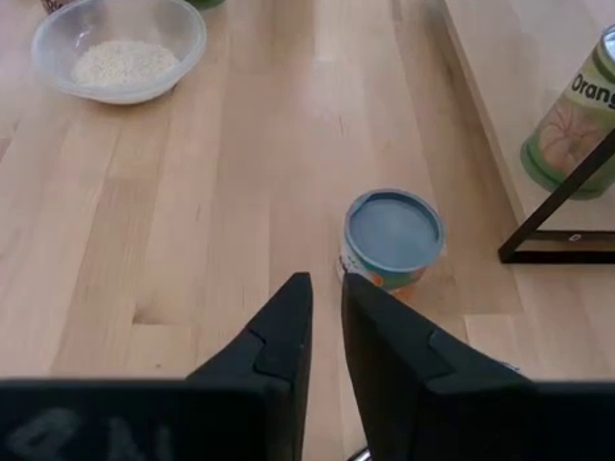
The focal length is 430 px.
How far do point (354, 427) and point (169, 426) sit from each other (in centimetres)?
26.1

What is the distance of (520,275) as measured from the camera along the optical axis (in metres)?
0.34

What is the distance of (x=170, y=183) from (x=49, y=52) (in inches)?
7.17

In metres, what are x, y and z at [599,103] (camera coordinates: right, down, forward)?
(0.178, -0.077, 0.268)

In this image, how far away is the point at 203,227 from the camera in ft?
1.11

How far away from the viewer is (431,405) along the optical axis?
0.192 ft

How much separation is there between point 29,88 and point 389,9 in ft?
1.36

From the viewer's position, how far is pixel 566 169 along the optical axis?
0.31m

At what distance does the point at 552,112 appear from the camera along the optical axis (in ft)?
1.01

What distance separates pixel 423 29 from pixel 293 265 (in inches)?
13.82

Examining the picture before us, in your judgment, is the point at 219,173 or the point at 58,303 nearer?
the point at 58,303

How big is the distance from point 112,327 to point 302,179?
0.19m

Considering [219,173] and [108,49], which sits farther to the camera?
[108,49]

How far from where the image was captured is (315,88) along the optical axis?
1.436 ft

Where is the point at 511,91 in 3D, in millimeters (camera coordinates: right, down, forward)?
(180, -123, 387)

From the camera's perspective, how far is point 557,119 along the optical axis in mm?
299

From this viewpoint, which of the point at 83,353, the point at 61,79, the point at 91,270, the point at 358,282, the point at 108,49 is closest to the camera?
the point at 358,282

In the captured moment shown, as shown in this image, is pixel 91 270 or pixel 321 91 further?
pixel 321 91

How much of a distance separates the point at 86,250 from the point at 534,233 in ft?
1.08

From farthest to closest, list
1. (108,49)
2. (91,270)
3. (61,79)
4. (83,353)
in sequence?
(108,49) → (61,79) → (91,270) → (83,353)

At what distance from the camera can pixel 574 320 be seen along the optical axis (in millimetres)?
321

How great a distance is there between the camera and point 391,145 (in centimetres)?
40.2

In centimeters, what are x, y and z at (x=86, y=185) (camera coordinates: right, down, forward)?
(-18.7, -3.8, 35.0)
